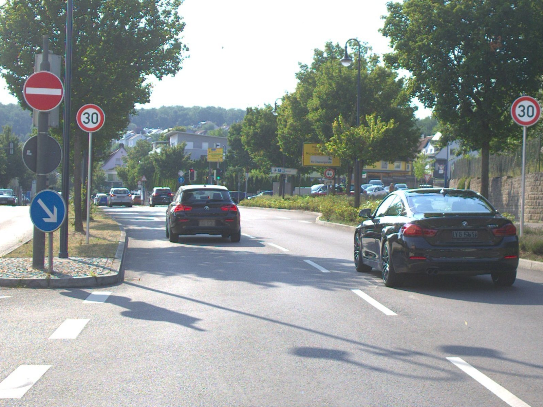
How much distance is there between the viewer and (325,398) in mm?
8082

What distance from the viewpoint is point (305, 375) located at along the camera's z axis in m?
8.96

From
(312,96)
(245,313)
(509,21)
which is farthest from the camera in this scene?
(312,96)

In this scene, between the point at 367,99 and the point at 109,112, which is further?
the point at 367,99

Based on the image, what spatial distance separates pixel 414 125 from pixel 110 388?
43.4 m

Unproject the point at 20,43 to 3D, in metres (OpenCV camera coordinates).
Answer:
(-6.14, -3.87, 28.36)

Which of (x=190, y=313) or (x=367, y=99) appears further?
(x=367, y=99)

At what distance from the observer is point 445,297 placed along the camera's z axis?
49.8ft

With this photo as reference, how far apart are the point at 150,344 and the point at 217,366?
1367 mm

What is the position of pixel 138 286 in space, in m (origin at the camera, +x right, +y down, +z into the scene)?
(-1.87, 1.16, 16.45)

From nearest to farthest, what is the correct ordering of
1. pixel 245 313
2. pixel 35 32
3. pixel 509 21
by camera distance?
pixel 245 313 → pixel 509 21 → pixel 35 32

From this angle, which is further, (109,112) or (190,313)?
(109,112)

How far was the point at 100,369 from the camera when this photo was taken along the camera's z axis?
9.29m

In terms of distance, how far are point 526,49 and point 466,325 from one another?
14.2 m

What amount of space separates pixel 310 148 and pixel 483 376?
62380 millimetres

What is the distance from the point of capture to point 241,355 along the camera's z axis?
33.0 ft

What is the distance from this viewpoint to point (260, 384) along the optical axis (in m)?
8.63

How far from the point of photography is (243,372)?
30.2 ft

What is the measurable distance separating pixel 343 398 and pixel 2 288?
867 centimetres

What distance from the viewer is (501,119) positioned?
1012 inches

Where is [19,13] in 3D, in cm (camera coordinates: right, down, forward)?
(-633, -475, 2913)

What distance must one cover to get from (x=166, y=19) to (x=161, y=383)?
20816 mm

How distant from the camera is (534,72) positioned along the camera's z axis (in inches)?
968
